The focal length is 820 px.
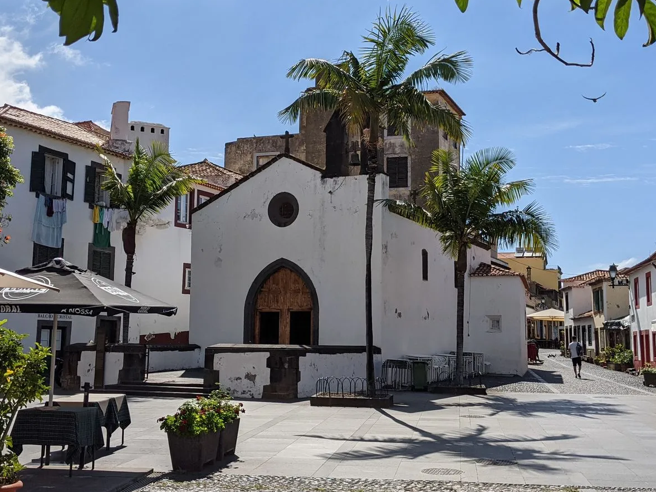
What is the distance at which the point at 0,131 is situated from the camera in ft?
73.7

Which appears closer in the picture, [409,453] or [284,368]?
[409,453]

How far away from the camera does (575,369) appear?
35468 mm

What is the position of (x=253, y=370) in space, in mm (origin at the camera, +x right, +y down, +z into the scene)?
(-1978, 3279, 21881)

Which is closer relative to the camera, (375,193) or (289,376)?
(289,376)

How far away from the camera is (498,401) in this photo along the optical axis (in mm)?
22002

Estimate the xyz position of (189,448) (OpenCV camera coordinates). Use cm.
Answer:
(-171, 250, 1026)

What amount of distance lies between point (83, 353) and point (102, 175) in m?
11.6

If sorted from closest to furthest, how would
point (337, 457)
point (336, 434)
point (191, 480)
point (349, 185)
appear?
point (191, 480) < point (337, 457) < point (336, 434) < point (349, 185)

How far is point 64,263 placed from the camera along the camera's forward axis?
12.6 meters

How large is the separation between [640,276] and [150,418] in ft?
97.4

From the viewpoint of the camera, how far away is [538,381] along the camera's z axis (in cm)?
3083

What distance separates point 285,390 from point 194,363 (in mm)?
7661

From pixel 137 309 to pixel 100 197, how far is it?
71.3 ft

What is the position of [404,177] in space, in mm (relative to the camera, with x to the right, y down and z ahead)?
(3832, -3422, 41225)

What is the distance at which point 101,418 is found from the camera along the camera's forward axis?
10.8 metres

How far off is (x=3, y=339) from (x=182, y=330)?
33.1m

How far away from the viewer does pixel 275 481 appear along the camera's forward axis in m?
9.95

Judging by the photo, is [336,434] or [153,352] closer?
[336,434]

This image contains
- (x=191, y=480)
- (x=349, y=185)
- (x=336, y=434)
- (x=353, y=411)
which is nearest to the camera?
(x=191, y=480)

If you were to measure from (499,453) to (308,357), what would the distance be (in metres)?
10.4

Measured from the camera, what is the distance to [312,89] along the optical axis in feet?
71.2

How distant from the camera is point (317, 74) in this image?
2096 cm
